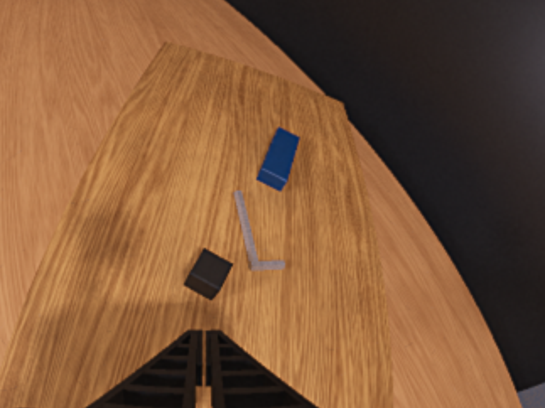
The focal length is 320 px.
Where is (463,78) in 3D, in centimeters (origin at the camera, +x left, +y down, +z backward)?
(-39.0, -24.2, -53.7)

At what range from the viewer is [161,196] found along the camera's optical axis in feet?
0.893

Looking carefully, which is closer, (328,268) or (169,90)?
(328,268)

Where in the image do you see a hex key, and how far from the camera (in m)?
(250, 241), 0.275 m

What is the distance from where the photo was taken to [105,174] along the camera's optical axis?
0.260 meters

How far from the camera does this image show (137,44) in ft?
1.355

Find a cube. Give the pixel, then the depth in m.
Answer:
(208,273), 0.221 m

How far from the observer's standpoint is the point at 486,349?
339 millimetres

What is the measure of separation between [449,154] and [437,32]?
250 millimetres

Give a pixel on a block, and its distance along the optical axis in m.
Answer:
(279, 159), 0.341 m

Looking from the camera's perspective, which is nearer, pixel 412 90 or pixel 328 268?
pixel 328 268

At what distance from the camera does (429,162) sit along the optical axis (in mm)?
645

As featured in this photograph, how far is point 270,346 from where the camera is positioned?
0.765 feet

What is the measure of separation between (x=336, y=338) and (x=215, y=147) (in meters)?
0.226

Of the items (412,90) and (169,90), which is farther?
(412,90)

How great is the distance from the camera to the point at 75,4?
438 millimetres

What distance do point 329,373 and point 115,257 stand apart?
0.643 feet

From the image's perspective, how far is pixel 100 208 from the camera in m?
0.239

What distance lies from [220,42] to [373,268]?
1.434 feet

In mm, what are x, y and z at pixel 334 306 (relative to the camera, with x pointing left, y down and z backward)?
(-59, 92, -281)
